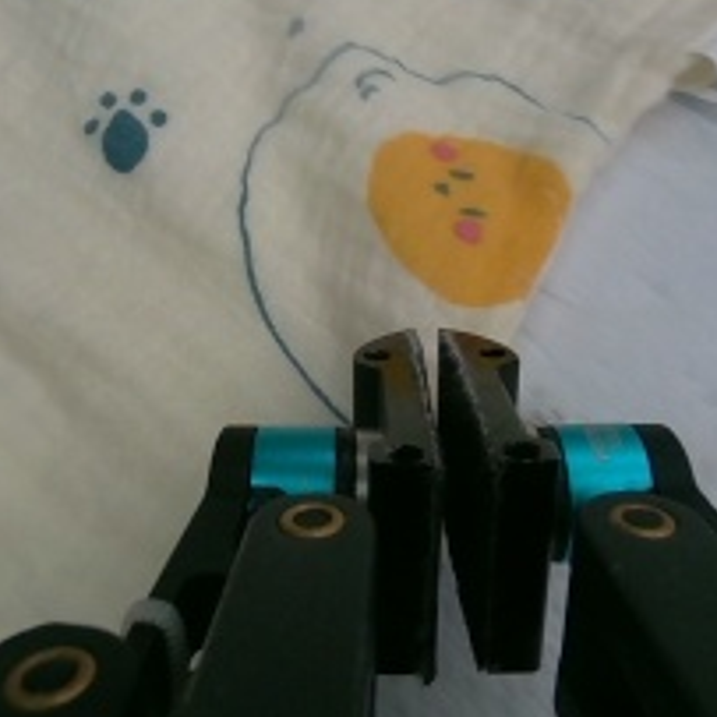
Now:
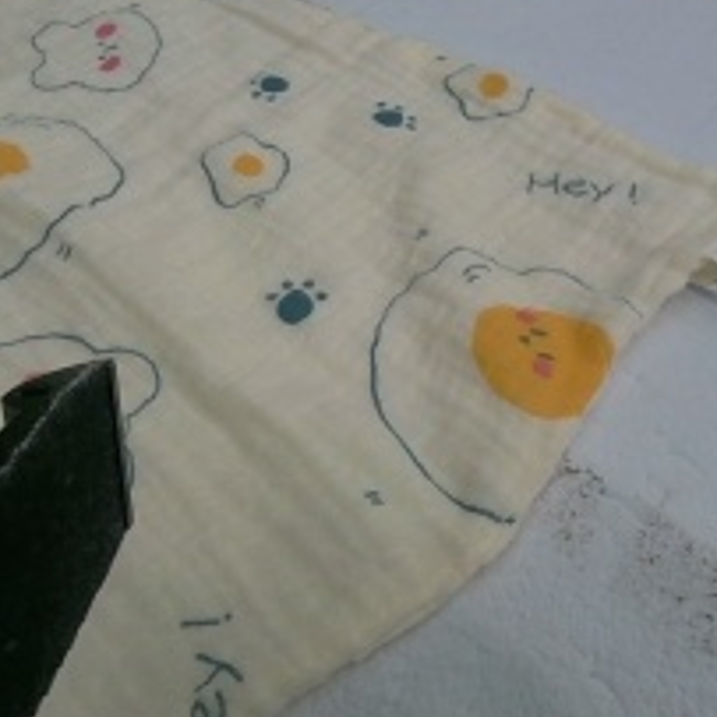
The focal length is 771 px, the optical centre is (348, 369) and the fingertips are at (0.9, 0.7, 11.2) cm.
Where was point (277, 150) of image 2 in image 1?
out of view
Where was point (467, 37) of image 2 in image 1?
out of view
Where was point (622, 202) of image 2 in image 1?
out of view
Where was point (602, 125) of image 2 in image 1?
out of view
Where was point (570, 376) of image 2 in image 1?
[508, 239]
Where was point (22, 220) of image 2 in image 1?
out of view
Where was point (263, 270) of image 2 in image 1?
[72, 80]
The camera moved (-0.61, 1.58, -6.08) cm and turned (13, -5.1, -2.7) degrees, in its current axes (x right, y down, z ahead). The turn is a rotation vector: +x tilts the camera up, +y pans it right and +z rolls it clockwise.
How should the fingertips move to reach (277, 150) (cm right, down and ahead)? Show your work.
Same point in image 1: out of view, so can't triangulate
Depth ≈ 24.1 cm
Right of the camera = (x − centre x) × depth ÷ focal length = (277 − 348) × 24.1 ÷ 771 = -2.2 cm
Down from the camera = (y − centre y) × depth ÷ focal length = (150 − 369) × 24.1 ÷ 771 = -6.8 cm
Offset = (right, down, depth) − fingertips = (-2.2, -6.8, 24.1) − (0.9, 0.7, 11.2) = (-3.1, -7.5, 12.9) cm
Would the fingertips close on that exact spot? no
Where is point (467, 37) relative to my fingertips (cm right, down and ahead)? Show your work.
Same point in image 1: out of view, so can't triangulate
Depth ≈ 28.5 cm
Right of the camera = (x − centre x) × depth ÷ focal length = (467 − 348) × 28.5 ÷ 771 = 4.4 cm
Down from the camera = (y − centre y) × depth ÷ focal length = (37 − 369) × 28.5 ÷ 771 = -12.3 cm
Offset = (right, down, depth) − fingertips = (4.4, -12.3, 28.5) − (0.9, 0.7, 11.2) = (3.5, -13.0, 17.3) cm
Would the fingertips close on that exact spot? no
